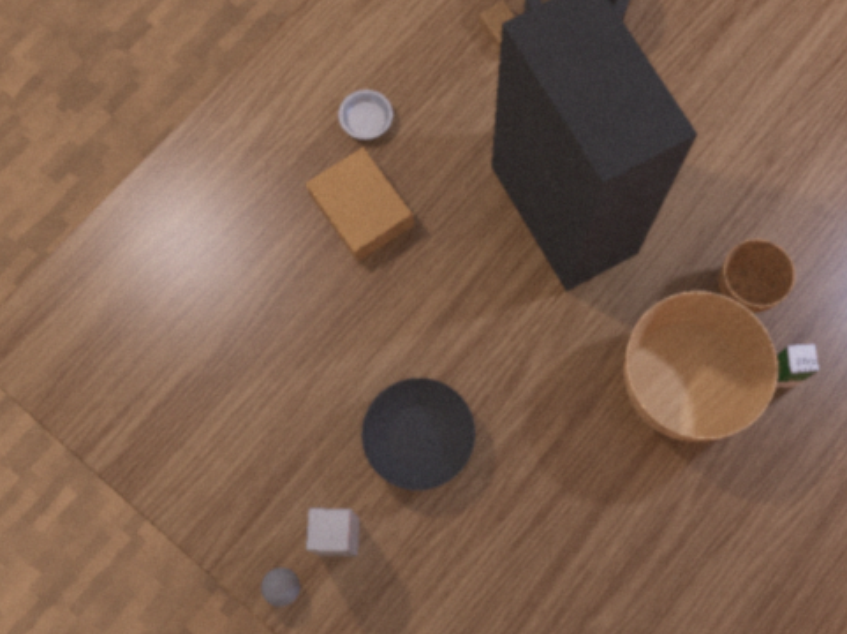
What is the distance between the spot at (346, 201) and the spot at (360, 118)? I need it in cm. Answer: 9.8 cm.
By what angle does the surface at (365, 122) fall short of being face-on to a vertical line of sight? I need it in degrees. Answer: 0°.
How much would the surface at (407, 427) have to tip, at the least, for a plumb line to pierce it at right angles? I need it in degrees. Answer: 0°.
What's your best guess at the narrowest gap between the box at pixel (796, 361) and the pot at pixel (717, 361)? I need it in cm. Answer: 1.1 cm.
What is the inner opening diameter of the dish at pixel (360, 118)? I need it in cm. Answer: 4.4 cm.
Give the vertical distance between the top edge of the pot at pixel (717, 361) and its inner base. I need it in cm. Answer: 6.3 cm.
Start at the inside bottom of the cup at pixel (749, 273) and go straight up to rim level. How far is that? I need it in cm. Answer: 4.9 cm.
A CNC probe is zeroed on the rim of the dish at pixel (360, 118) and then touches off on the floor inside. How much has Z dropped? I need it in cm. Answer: 1.0 cm.
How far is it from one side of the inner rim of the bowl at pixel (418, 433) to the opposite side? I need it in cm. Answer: 9.5 cm.
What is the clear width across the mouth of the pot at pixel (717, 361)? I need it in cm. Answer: 12.4 cm.
